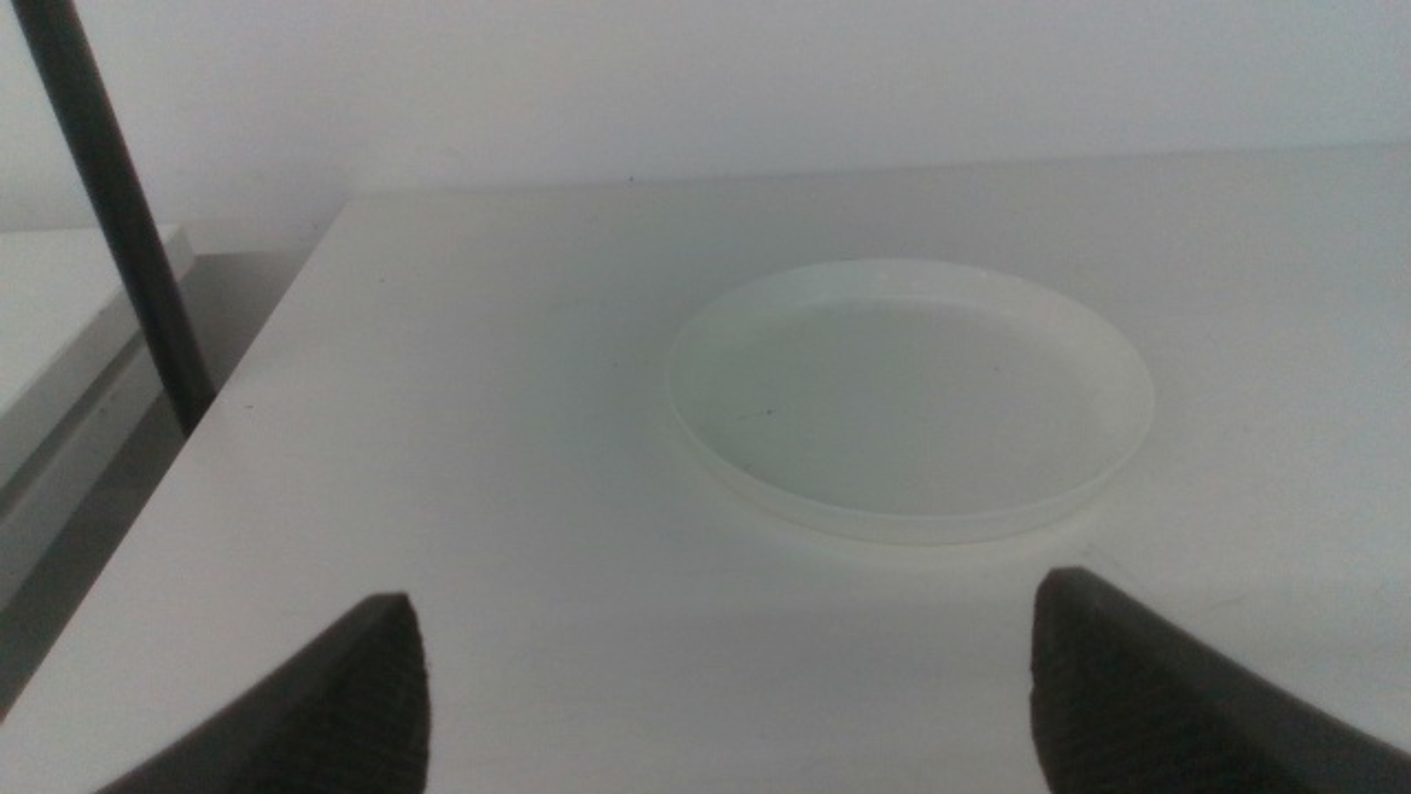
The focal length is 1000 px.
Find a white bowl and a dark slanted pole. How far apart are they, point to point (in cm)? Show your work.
White bowl: pixel (913, 398), depth ≈ 40.7 cm
Dark slanted pole: pixel (122, 210), depth ≈ 40.5 cm
Gap in the image plane ≈ 32.9 cm
Depth gap = 40.7 - 40.5 = 0.2 cm
Straight-line distance = √(gap in the image plane² + depth gap²) = √(32.9² + 0.2²) = 32.9 cm
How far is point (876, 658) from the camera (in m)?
0.29
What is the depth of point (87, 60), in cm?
37.3
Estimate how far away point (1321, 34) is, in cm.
58.5
